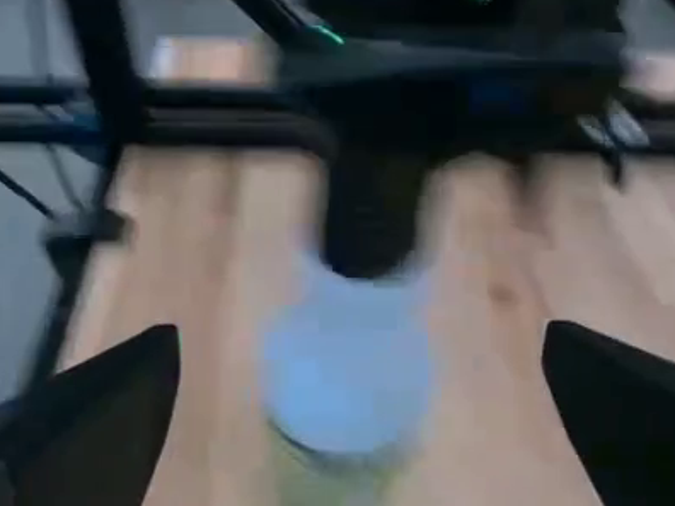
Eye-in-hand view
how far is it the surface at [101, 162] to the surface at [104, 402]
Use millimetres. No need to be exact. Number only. 427
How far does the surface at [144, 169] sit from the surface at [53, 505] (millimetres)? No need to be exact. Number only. 420
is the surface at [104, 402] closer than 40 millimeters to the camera no
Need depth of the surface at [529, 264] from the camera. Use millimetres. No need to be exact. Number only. 408
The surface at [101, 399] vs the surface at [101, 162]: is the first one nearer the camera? yes
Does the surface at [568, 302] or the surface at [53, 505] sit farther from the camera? surface at [568, 302]
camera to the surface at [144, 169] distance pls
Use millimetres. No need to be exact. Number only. 451
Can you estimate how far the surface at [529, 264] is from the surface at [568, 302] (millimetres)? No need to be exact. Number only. 38
